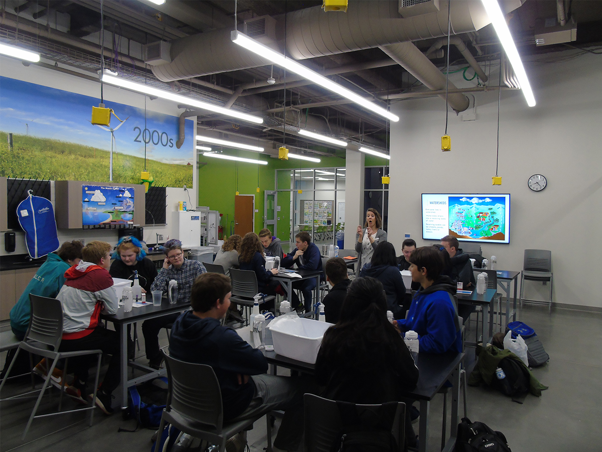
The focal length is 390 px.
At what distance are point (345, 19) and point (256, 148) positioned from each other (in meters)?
7.54

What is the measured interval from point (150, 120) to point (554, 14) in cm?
669

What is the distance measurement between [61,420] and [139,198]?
4.59 metres

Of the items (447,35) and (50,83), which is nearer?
(447,35)

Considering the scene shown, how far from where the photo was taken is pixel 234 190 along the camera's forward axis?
47.3 ft

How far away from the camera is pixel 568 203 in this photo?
6430 millimetres

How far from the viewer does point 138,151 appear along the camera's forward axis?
7094 mm

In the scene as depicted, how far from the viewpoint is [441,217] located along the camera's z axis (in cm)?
746

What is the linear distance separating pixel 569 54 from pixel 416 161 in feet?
9.64

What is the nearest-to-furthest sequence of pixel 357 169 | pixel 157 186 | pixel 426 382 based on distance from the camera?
pixel 426 382 → pixel 157 186 → pixel 357 169

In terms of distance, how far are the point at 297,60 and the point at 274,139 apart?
8.14m

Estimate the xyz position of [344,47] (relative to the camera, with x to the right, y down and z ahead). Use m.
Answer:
(0.47, -1.93, 4.18)

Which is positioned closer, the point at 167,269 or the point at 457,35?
the point at 167,269

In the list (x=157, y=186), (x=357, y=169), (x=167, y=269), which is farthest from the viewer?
(x=357, y=169)

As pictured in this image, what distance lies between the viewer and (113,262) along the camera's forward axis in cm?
407

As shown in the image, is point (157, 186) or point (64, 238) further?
point (157, 186)

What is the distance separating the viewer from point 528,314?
602 cm

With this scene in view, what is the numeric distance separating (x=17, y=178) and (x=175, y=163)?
2892mm

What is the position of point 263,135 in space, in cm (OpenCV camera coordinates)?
(-122, -297, 1268)

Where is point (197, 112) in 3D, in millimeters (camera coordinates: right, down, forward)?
(-2055, -2256, 7727)

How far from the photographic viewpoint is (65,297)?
2.92 m

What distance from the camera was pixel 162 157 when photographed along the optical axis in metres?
7.59

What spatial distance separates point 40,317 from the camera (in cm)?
288
